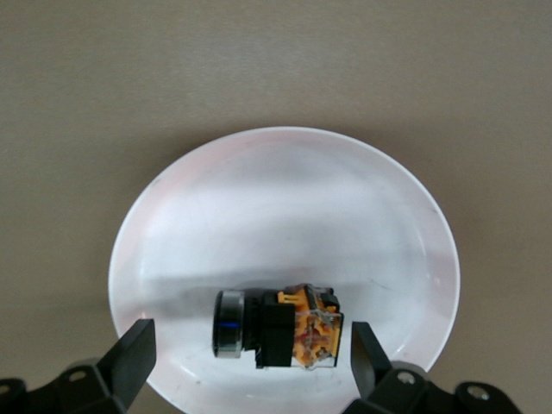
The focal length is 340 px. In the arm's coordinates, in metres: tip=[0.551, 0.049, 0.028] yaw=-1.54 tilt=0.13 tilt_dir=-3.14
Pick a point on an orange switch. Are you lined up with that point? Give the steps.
Orange switch: pixel (276, 331)
Spot straight below the gripper: (257, 320)
Gap right in the image ≈ 0.010 m
Gap up in the image ≈ -0.004 m
Image right, in the arm's axes = (cos(yaw), sin(yaw)) = (cos(-1.54), sin(-1.54)) = (0.031, -1.000)
Image up, in the arm's axes = (-sin(yaw), cos(yaw)) = (1.000, 0.031)
Move = gap right × image right + gap up × image up = 0.010 × (0.031, -1.000) + (-0.004) × (1.000, 0.031) = (-0.004, -0.010) m
Target = tip + move = (0.551, 0.049) + (-0.004, -0.010) = (0.547, 0.039) m
Length of the move = √((-0.004)² + (-0.010)²) = 0.011 m
Lined up (within 0.02 m)? 0.011 < 0.02, so yes
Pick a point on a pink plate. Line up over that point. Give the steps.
Pink plate: pixel (285, 198)
Spot straight below the gripper: (257, 320)
Gap right in the image ≈ 0.016 m
Gap up in the image ≈ 0.059 m
Image right, in the arm's axes = (cos(yaw), sin(yaw)) = (cos(-1.54), sin(-1.54)) = (0.031, -1.000)
Image up, in the arm's axes = (-sin(yaw), cos(yaw)) = (1.000, 0.031)
Move = gap right × image right + gap up × image up = 0.016 × (0.031, -1.000) + 0.059 × (1.000, 0.031) = (0.059, -0.014) m
Target = tip + move = (0.551, 0.049) + (0.059, -0.014) = (0.610, 0.035) m
Length of the move = √(0.059² + (-0.014)²) = 0.061 m
Already lined up (within 0.02 m)? 0.061 ≥ 0.02, so no
